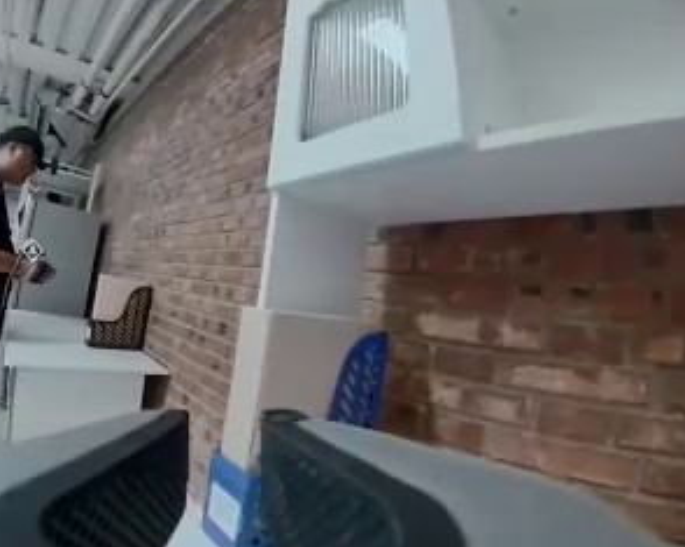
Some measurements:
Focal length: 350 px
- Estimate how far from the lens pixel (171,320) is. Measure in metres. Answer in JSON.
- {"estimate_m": 1.311}
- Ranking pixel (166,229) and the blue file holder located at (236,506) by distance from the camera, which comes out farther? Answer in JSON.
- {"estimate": "pixel (166,229)"}
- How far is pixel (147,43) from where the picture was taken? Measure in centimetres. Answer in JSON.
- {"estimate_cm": 161.4}
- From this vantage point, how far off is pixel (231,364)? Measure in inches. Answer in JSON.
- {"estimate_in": 40.2}
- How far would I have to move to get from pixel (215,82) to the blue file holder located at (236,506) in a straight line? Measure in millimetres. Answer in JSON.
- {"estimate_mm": 1579}
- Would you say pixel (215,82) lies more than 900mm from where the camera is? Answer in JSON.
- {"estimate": true}
